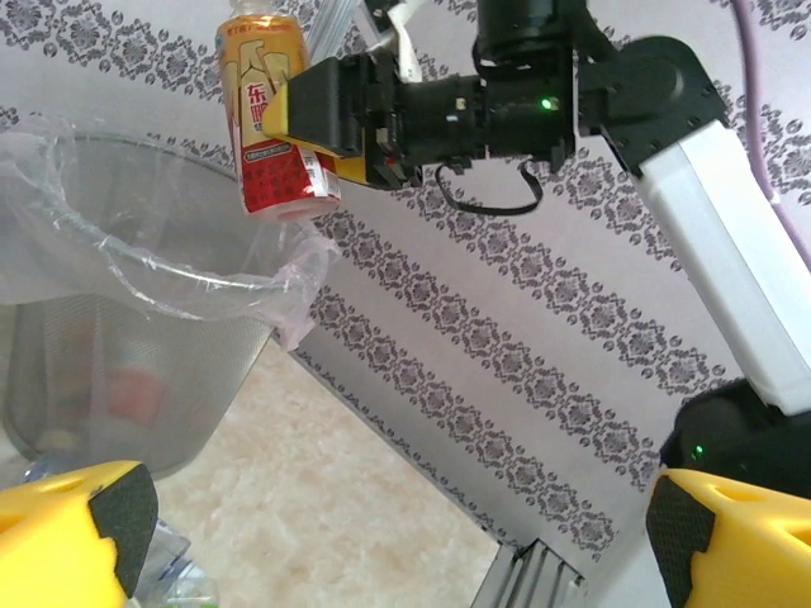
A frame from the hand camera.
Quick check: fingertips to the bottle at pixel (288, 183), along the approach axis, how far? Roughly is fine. about 28 centimeters
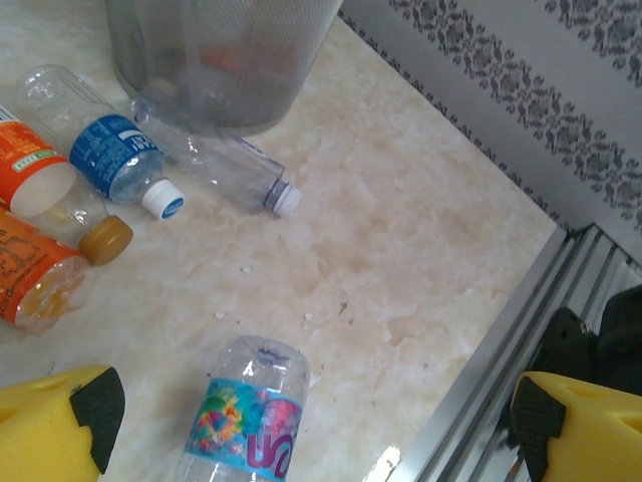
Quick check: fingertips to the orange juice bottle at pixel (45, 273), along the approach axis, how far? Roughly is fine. about 15 centimeters
